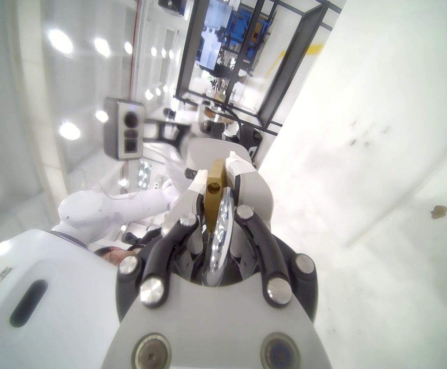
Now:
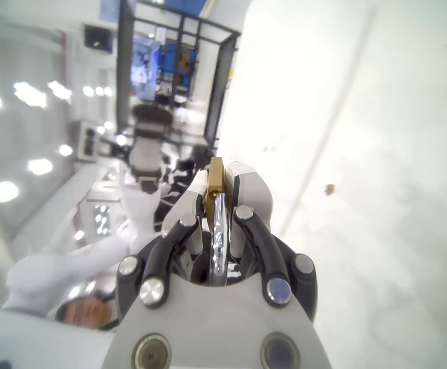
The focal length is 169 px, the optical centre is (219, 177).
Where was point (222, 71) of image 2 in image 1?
[298, 47]
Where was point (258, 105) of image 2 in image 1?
[354, 88]
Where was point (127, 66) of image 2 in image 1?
[199, 28]
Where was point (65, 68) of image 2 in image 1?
[136, 26]
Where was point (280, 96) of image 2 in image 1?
[393, 82]
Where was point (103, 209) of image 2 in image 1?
[146, 166]
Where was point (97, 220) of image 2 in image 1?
[139, 174]
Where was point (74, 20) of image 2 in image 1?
out of view
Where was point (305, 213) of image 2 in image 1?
[393, 231]
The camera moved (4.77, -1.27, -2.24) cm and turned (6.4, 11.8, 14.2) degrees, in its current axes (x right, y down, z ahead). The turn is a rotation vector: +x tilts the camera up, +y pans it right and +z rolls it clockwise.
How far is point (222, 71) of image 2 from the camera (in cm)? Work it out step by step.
Match in image 1: (298, 47)
Lens distortion: too large to triangulate
Depth by eye ~ 119.7 cm
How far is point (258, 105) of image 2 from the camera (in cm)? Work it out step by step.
Match in image 1: (354, 88)
Lens distortion: too large to triangulate
Depth by eye ~ 35.0 cm
